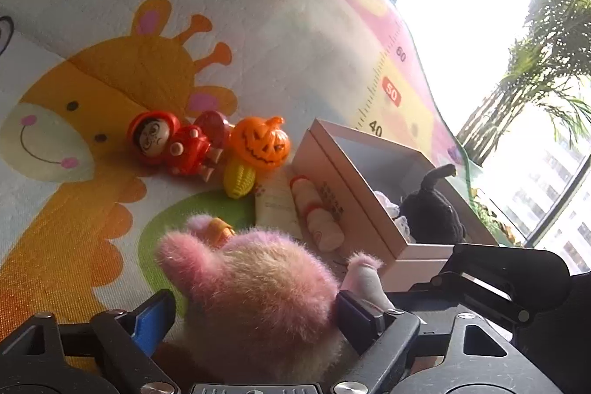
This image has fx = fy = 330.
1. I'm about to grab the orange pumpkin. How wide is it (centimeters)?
5.7 cm
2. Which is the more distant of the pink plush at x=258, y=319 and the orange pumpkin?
The orange pumpkin
